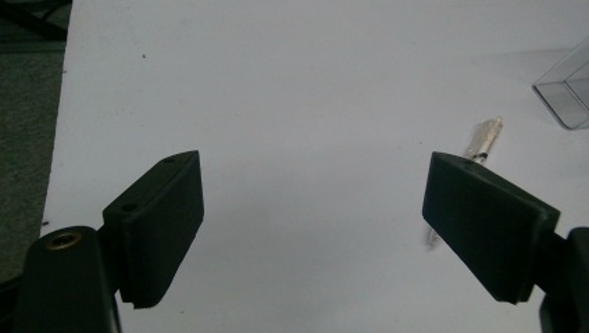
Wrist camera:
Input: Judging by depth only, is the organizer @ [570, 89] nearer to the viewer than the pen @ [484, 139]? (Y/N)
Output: N
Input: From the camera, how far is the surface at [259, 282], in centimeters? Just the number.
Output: 18.0
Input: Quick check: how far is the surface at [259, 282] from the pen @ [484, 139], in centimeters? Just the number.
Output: 22.5
